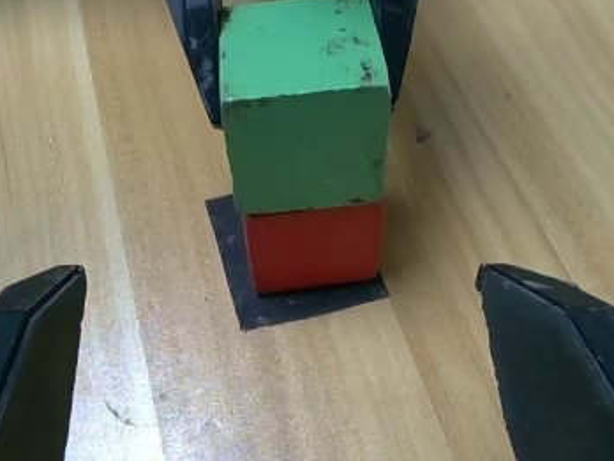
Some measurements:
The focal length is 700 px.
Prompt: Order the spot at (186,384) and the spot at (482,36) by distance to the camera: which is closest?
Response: Of the two, the spot at (186,384) and the spot at (482,36), the one nearest the camera is the spot at (186,384).

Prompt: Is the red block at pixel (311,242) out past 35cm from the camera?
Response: no

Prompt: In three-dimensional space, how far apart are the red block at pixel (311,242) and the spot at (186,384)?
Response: Between the red block at pixel (311,242) and the spot at (186,384), the distance is 5.7cm.

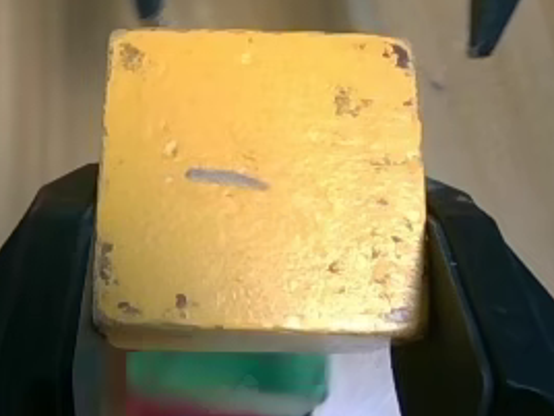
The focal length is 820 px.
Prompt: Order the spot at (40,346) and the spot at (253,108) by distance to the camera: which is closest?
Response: Of the two, the spot at (40,346) and the spot at (253,108), the one nearest the camera is the spot at (40,346).

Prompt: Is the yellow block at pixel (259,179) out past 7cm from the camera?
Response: yes

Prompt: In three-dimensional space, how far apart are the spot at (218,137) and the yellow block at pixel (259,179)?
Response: Between the spot at (218,137) and the yellow block at pixel (259,179), the distance is 0.8cm.

